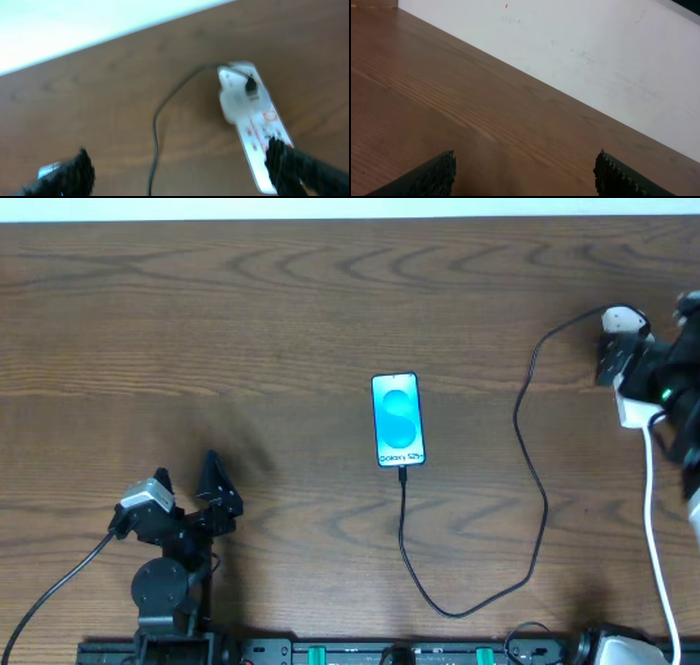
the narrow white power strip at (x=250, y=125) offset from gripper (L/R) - Right 12cm.
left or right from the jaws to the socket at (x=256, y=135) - Right.
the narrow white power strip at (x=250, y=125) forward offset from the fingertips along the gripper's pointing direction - 16cm.
